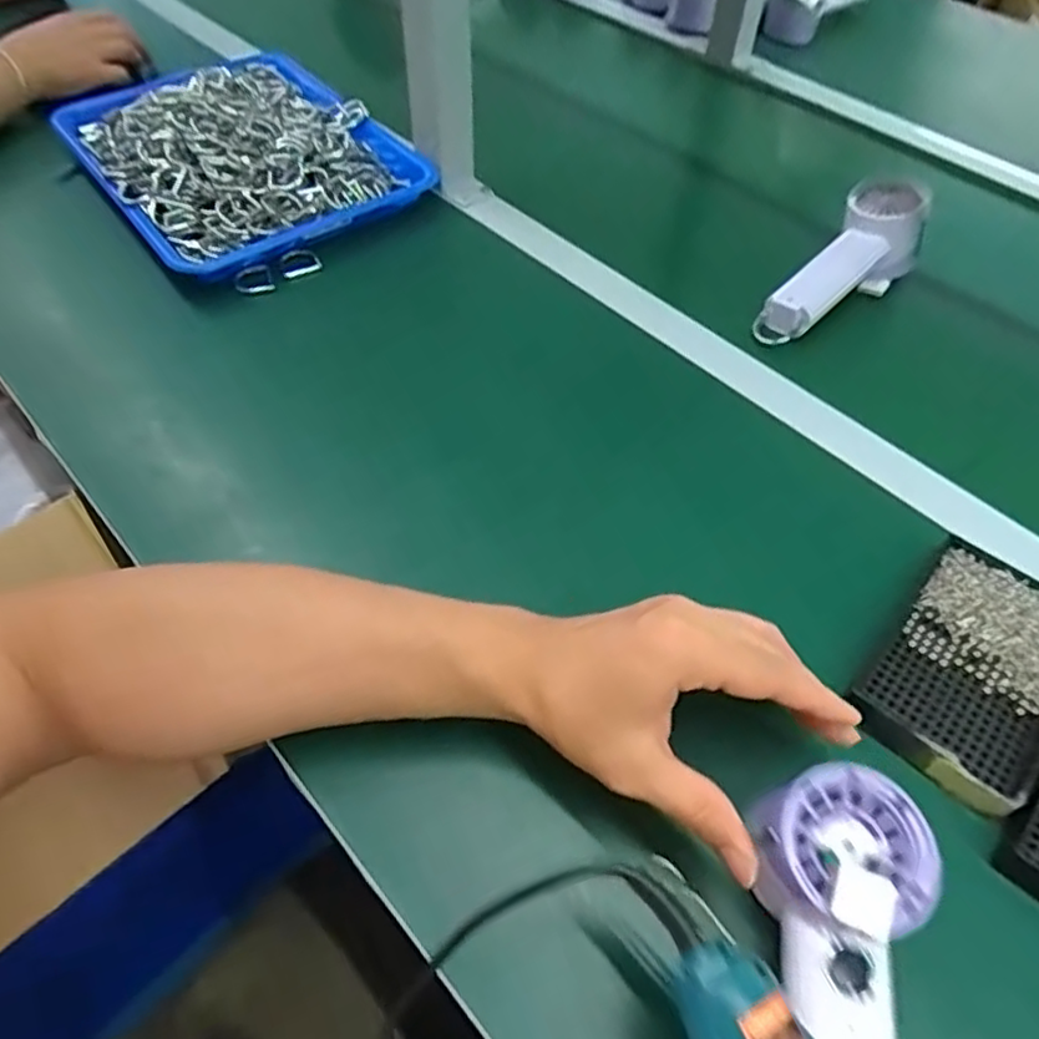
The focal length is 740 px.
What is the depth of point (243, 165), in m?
0.658
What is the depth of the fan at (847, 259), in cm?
61.7
